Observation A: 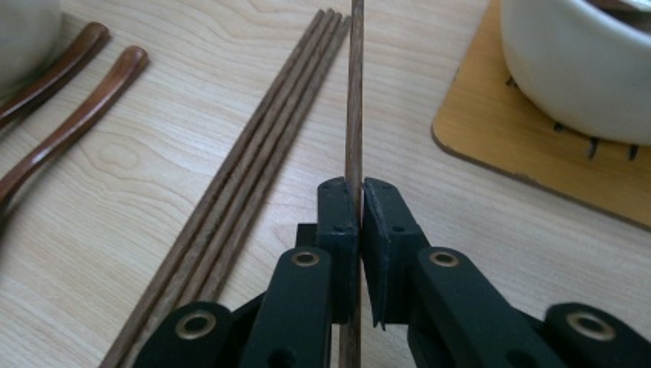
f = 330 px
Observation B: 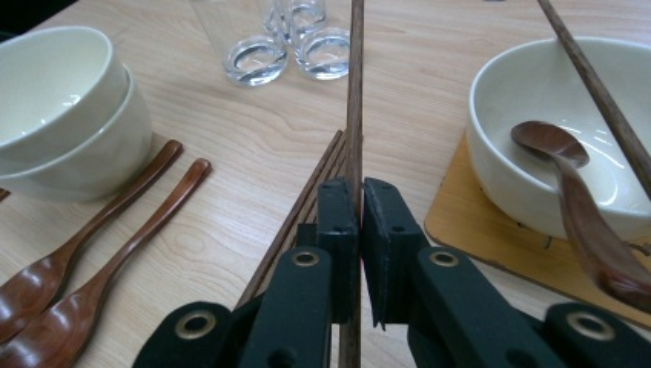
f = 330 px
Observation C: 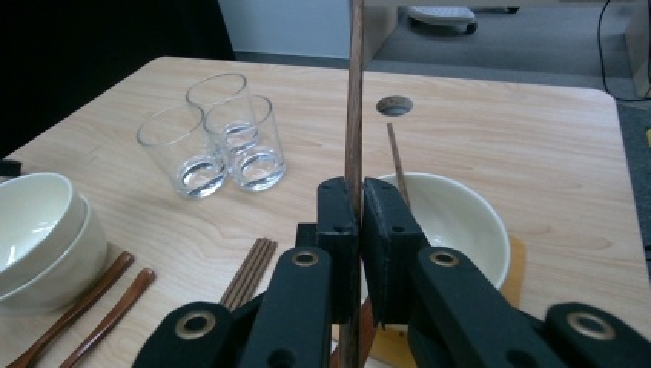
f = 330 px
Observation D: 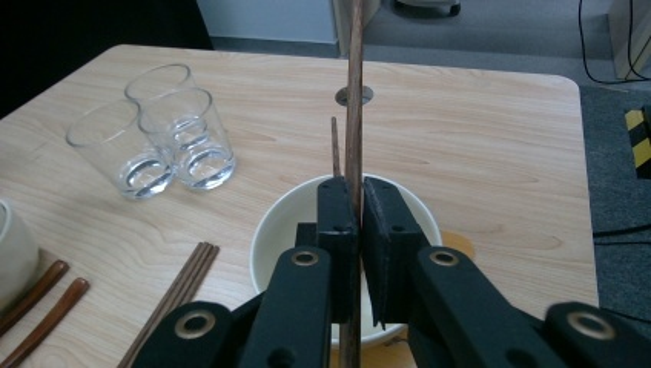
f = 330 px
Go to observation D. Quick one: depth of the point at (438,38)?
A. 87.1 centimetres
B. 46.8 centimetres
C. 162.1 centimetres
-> C.
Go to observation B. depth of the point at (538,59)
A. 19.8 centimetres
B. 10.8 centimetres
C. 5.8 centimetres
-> A.
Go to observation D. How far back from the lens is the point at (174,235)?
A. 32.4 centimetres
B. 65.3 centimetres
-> A.
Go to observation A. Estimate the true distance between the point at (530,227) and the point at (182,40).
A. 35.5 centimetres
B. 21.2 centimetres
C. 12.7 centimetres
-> B.
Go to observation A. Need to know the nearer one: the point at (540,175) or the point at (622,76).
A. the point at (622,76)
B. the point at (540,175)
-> A.
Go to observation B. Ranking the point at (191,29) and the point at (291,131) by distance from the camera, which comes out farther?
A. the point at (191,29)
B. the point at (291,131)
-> A.
